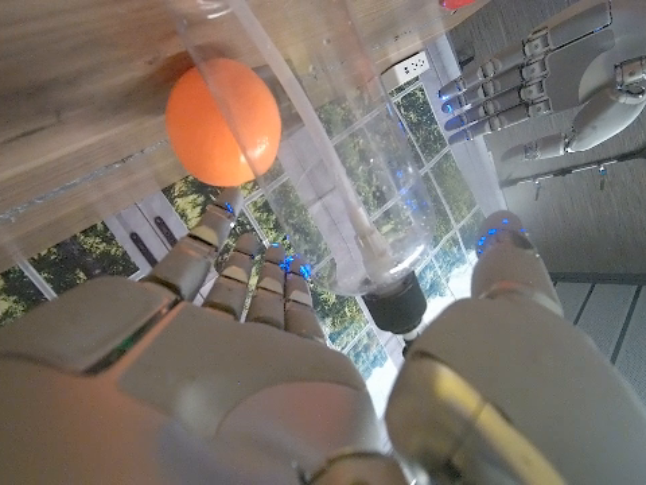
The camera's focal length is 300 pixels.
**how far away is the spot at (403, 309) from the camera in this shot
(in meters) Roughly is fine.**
roughly 0.15 meters

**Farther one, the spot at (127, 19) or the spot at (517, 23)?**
the spot at (517, 23)

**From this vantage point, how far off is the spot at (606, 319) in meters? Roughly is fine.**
roughly 1.65 meters

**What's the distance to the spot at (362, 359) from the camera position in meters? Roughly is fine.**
roughly 0.73 meters

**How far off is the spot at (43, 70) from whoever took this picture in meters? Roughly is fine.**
roughly 0.12 meters

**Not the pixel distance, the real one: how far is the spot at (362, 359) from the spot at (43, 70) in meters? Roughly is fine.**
roughly 0.73 meters

